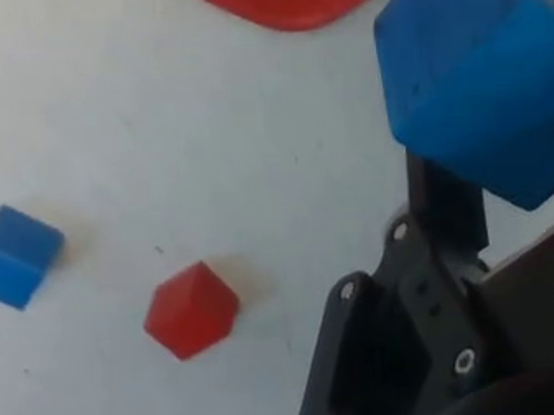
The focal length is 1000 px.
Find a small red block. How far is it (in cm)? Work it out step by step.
Location: (195, 305)
Edges: (162, 341), (221, 282)
Size in the image = √((221 − 162)² + (341 − 282)²) = 83 px
Real size ≈ 4.0 cm
Distance from the camera = focal length × real size / size in the image = 1000 × 4.0 / 83 = 48.2 cm
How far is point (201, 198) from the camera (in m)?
0.459
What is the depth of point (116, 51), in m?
0.414
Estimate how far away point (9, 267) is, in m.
0.447
